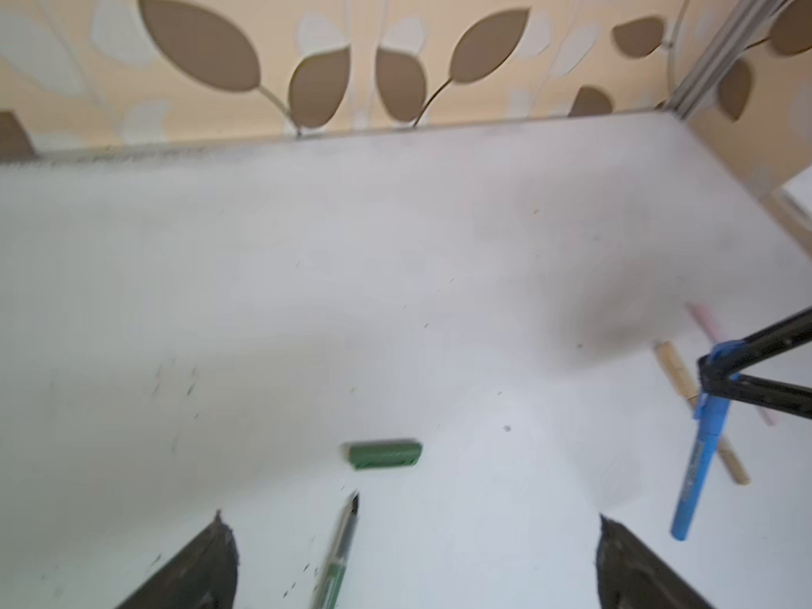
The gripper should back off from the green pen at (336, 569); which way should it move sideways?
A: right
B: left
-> A
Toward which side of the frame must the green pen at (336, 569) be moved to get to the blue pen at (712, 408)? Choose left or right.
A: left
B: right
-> B
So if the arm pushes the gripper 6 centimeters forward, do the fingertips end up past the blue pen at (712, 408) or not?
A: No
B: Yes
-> A
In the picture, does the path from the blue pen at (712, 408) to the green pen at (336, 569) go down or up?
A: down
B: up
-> A
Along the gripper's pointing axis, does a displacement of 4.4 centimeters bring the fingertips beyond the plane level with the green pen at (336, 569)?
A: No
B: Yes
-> A
